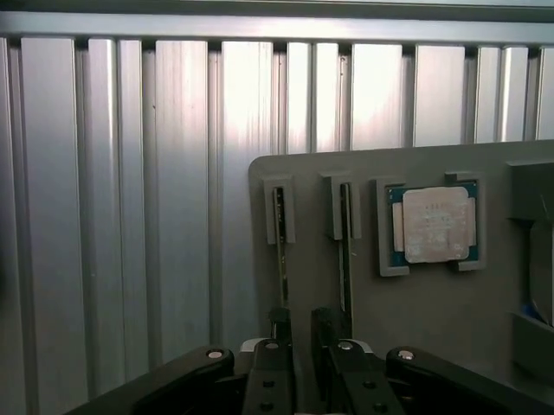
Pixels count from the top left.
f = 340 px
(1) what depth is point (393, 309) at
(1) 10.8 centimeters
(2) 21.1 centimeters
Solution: 2
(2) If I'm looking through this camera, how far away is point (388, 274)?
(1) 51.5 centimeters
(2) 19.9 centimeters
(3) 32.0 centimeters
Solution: 2
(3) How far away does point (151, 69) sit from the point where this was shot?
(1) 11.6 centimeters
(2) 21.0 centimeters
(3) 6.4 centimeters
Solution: 2
